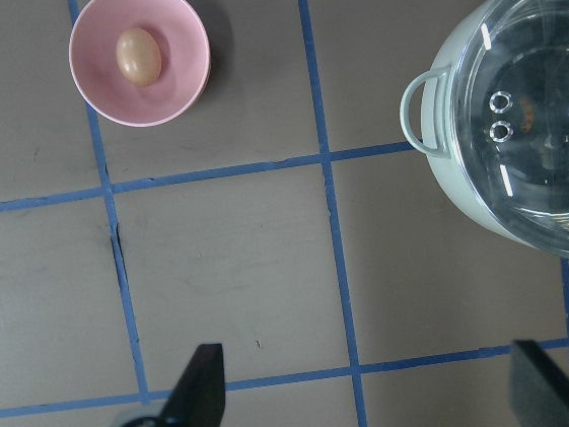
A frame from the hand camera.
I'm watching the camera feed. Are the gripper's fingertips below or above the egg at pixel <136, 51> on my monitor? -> below
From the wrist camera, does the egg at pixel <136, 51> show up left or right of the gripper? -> left
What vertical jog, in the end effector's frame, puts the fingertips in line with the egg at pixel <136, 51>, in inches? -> up: 6.3
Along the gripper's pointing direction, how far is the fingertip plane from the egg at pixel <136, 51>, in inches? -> 13.0
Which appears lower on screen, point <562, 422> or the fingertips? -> point <562, 422>
